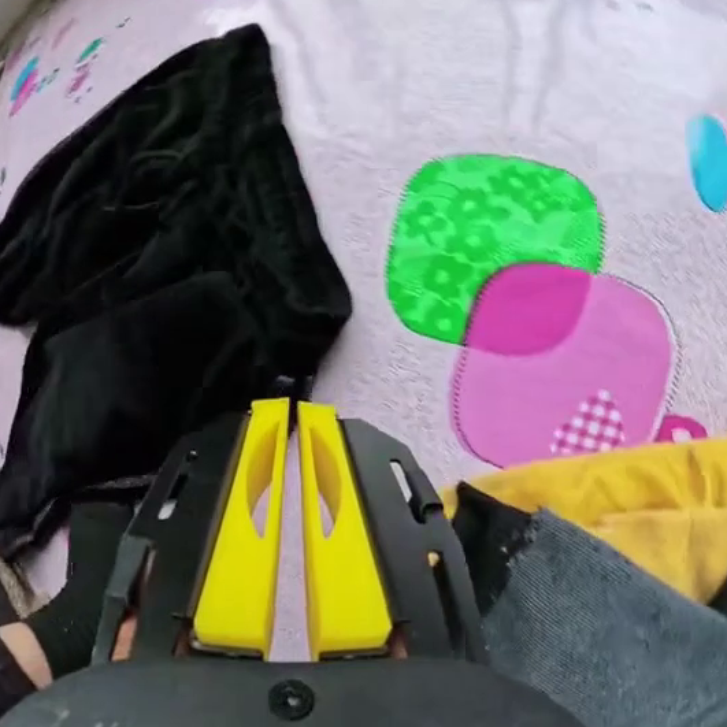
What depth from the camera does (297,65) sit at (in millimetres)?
435

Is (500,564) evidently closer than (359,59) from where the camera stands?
Yes

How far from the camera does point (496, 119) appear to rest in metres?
0.353

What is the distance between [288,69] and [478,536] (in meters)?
0.592

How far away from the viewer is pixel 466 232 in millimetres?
363

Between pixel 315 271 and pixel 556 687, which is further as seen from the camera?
pixel 315 271

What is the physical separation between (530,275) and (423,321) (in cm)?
11.0

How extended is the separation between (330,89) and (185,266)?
288mm

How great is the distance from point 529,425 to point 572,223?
0.190 meters

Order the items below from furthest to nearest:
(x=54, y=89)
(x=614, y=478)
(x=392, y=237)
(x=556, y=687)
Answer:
(x=54, y=89) > (x=392, y=237) > (x=614, y=478) > (x=556, y=687)

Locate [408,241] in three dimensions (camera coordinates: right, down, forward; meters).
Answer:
(0.048, -0.121, 0.381)

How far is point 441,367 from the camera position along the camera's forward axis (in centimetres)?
36.7

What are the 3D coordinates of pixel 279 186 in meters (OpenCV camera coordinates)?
(-0.089, -0.205, 0.416)

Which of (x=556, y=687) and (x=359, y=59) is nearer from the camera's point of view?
(x=556, y=687)

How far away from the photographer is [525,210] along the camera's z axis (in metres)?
0.345

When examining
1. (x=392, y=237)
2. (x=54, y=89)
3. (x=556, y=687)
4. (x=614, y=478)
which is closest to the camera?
(x=556, y=687)

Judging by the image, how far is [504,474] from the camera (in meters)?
0.335

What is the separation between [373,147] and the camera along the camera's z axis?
395 millimetres

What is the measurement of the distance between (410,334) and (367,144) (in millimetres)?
219

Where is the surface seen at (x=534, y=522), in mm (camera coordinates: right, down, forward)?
(126, 109, 251)

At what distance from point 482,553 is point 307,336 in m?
0.235

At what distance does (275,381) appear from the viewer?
36.2cm

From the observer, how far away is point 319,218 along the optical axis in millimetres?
414
